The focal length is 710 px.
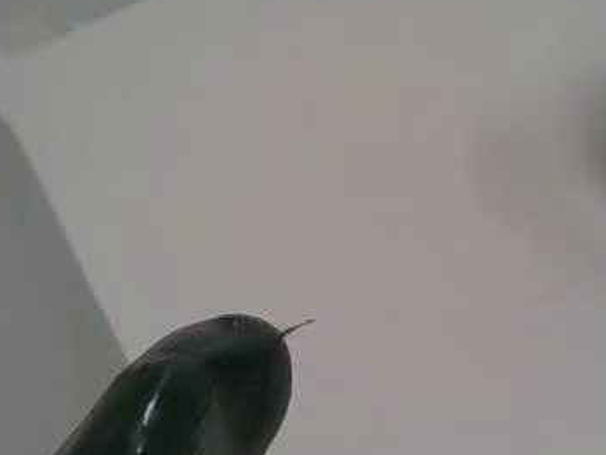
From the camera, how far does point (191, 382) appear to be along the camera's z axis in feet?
0.247

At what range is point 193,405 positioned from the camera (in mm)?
73

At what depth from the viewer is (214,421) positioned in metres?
0.076

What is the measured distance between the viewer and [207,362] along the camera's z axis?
80 mm

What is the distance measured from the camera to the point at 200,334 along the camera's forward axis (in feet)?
0.286

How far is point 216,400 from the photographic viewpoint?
0.077 m

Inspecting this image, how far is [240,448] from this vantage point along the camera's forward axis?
85 millimetres

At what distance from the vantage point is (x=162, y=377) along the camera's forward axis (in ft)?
0.247

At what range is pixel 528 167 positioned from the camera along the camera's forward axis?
21.9 centimetres
